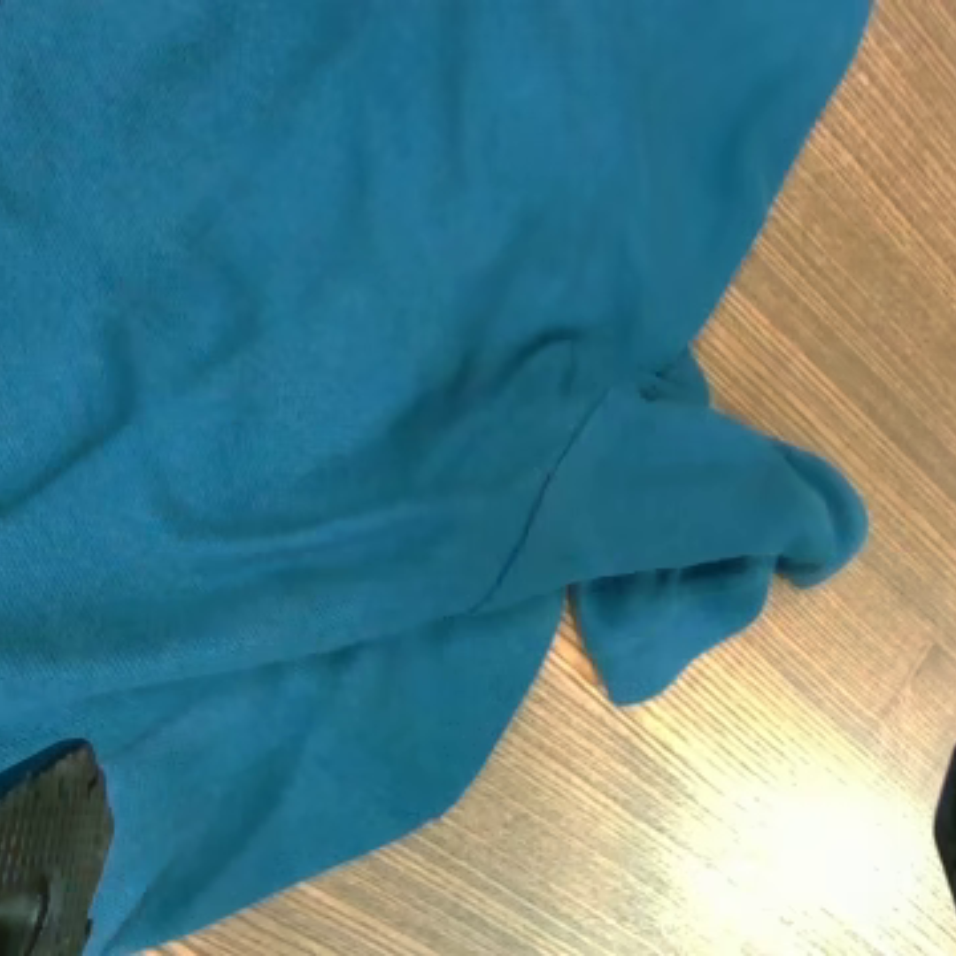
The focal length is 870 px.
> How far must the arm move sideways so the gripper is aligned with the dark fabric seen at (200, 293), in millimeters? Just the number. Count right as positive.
-79
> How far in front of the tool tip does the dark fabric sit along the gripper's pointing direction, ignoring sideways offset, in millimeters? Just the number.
134
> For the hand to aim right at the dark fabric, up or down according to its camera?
up
